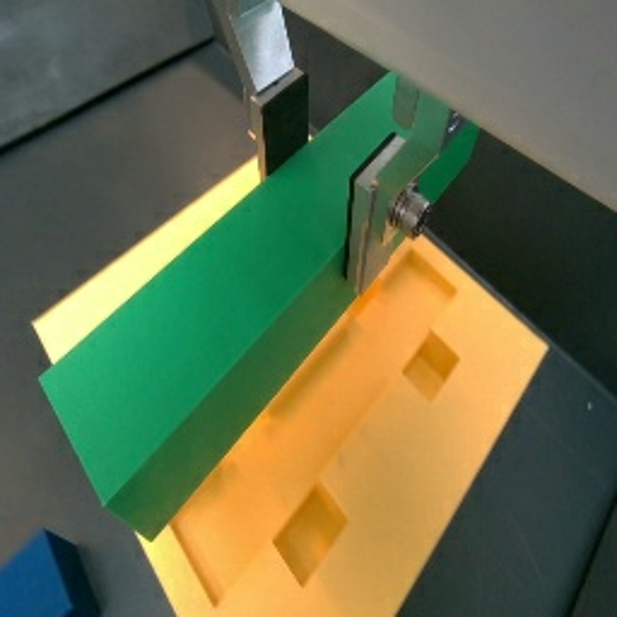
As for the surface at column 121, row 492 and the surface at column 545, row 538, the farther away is the surface at column 545, row 538.
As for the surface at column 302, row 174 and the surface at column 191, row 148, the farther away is the surface at column 191, row 148.
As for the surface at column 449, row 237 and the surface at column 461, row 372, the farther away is the surface at column 449, row 237.
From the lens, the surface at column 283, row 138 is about 14 cm away.
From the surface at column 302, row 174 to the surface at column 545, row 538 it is 23 cm.
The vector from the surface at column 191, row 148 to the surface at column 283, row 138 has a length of 29 cm.
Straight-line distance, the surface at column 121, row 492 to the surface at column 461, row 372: 19 cm.
